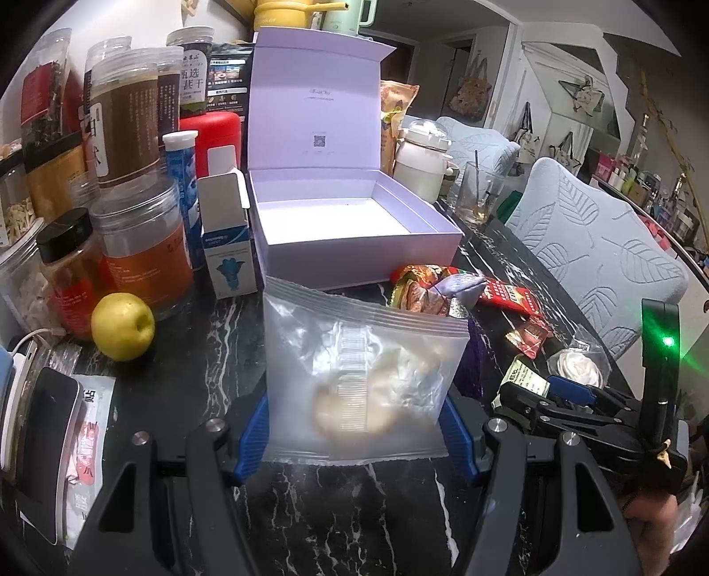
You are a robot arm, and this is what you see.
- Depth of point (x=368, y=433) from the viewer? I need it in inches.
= 3.5
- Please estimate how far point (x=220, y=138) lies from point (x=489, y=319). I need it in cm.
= 36.2
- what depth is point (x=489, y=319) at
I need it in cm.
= 28.1
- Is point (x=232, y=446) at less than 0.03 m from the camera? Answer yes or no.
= No.
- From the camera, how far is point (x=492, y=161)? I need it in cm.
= 60.7
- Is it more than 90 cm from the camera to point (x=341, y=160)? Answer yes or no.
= No.
